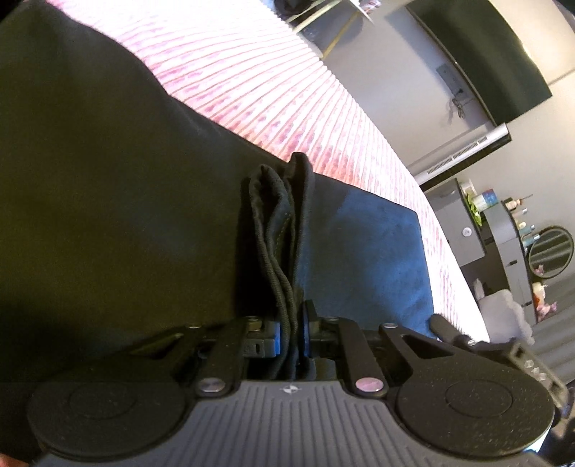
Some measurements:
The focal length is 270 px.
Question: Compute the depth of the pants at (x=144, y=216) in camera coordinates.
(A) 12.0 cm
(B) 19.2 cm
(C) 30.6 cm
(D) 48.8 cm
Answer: (A) 12.0 cm

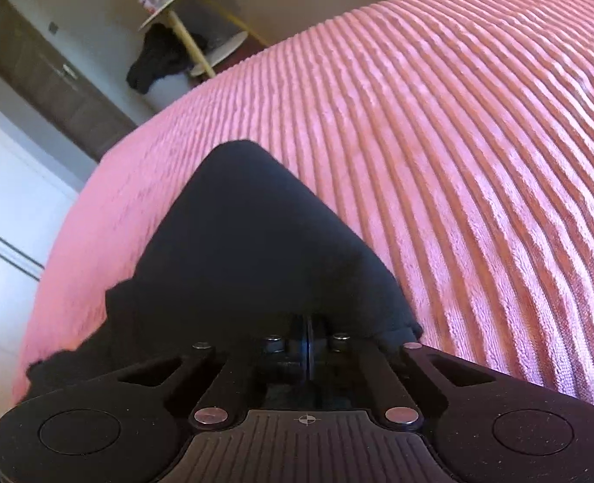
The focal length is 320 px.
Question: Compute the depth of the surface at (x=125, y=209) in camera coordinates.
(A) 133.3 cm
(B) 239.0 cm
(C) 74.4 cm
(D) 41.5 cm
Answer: (D) 41.5 cm

